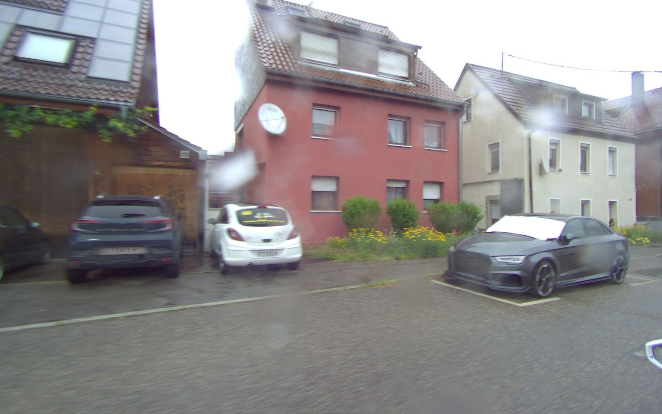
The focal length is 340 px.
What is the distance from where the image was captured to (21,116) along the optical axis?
26.7ft

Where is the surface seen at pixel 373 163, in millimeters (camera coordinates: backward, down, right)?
(-12462, -1632, 1485)

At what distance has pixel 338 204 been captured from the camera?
11231 millimetres

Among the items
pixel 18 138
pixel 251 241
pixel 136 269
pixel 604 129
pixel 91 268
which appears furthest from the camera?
pixel 604 129

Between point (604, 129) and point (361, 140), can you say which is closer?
point (361, 140)

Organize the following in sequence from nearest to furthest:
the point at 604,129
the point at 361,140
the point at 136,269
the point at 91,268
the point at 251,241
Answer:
the point at 91,268 → the point at 136,269 → the point at 251,241 → the point at 361,140 → the point at 604,129

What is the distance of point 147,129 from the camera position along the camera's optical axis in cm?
964

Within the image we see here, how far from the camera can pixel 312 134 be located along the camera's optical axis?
38.5ft

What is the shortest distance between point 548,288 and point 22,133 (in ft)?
41.1

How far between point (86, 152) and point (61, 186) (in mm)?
1072

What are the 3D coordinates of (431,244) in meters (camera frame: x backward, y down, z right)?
(-9.79, 0.98, 2.83)

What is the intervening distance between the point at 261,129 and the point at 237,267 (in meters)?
5.61

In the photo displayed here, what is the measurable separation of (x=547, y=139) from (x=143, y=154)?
17287mm

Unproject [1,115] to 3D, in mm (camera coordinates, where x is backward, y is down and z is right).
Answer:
(-8095, -2165, -7923)

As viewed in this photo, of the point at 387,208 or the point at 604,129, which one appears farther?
the point at 604,129

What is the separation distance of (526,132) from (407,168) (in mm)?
6877

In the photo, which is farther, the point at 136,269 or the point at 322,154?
the point at 322,154

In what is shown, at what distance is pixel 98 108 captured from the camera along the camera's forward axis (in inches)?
346

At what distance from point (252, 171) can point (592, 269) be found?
33.5 ft

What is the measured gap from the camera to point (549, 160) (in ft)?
64.2

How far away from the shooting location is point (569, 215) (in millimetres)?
17047

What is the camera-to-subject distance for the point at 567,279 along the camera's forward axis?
20.5ft

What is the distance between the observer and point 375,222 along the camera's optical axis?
12.5 metres
